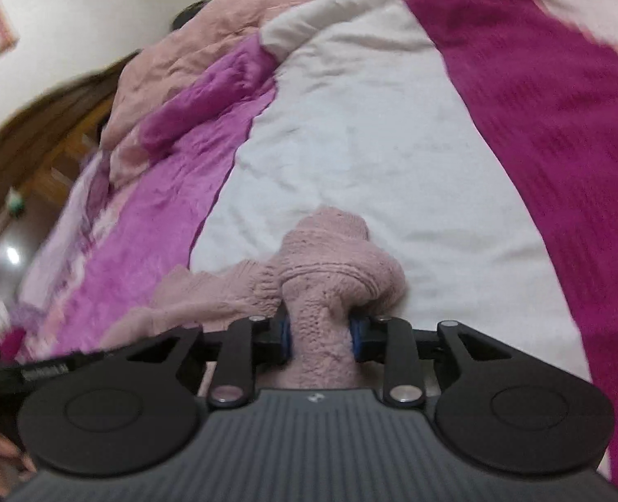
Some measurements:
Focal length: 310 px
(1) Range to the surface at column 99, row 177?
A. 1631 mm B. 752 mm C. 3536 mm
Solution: B.
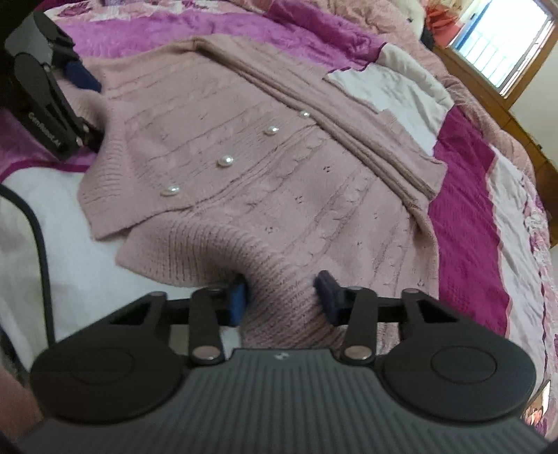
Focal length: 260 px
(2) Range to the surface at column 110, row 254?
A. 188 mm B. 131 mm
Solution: B.
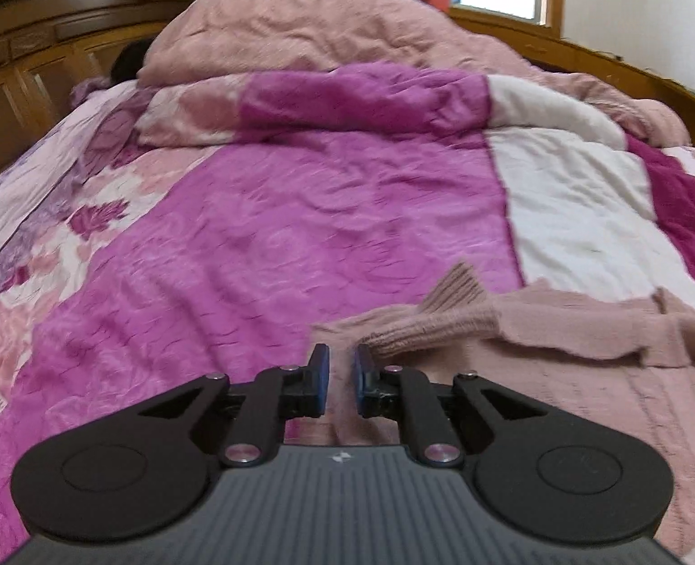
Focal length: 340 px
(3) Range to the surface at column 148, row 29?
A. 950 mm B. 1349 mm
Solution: A.
